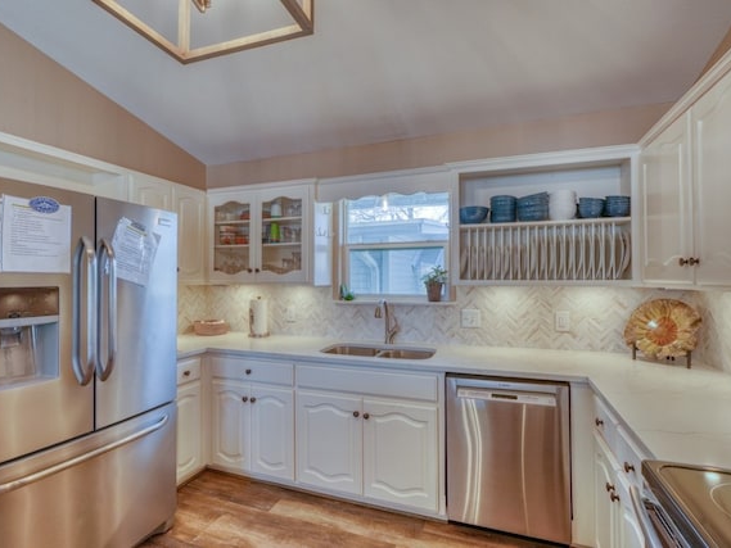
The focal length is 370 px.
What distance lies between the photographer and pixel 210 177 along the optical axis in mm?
3333

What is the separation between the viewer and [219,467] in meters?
2.59

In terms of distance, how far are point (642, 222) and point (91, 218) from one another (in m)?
2.72

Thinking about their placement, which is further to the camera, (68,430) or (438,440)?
(438,440)

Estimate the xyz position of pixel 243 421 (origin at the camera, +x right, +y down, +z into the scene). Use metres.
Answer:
(-0.81, 0.99, 2.49)

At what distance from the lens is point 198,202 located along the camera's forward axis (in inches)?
121

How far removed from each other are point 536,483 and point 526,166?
175 cm

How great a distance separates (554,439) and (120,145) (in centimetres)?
328

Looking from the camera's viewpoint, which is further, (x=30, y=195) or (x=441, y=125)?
(x=441, y=125)

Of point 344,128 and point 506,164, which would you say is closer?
point 506,164

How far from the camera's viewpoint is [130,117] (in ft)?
8.88

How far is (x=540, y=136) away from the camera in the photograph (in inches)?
93.3

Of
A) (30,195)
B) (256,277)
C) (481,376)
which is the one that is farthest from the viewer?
(256,277)

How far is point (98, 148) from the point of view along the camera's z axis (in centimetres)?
251

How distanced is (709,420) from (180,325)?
3.30 m

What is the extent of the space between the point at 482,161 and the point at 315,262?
1.34 metres

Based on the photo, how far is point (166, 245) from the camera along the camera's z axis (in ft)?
6.57

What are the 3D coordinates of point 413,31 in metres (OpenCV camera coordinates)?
(0.25, -1.28, 1.94)

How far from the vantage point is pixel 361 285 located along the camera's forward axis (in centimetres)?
290

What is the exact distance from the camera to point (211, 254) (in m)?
3.11

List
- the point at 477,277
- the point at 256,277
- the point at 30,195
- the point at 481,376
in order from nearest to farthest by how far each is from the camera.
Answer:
1. the point at 30,195
2. the point at 481,376
3. the point at 477,277
4. the point at 256,277

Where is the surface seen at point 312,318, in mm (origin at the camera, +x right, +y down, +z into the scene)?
(-424, 365, 3009)

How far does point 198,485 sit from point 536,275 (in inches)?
102
